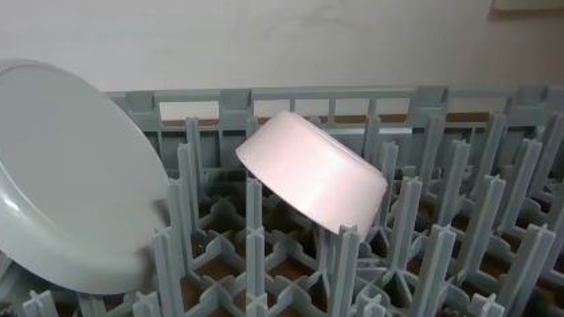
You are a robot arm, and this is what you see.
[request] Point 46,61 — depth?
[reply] 56.0 centimeters.
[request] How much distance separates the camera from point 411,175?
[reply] 47.2 centimeters.
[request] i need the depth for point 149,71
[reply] 58.6 centimeters.
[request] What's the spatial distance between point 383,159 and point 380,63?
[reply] 30.1 centimeters.
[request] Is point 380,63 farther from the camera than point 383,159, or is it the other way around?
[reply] Point 380,63.
